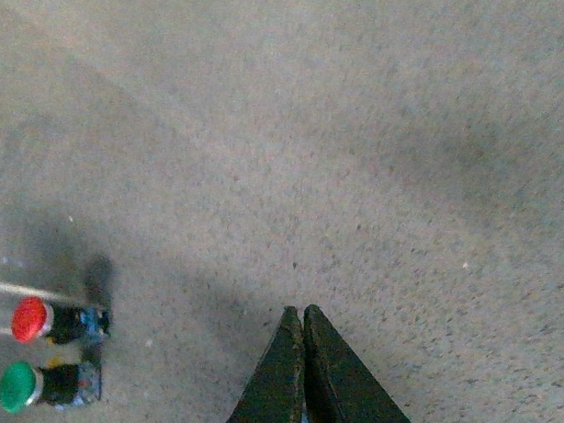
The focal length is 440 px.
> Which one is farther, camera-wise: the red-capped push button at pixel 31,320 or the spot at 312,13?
The spot at 312,13
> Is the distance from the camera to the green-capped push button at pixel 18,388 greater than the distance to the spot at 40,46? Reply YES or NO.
NO
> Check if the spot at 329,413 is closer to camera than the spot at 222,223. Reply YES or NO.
YES
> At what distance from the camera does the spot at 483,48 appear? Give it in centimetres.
Around 32.6 centimetres
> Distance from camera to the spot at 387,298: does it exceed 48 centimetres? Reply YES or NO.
NO
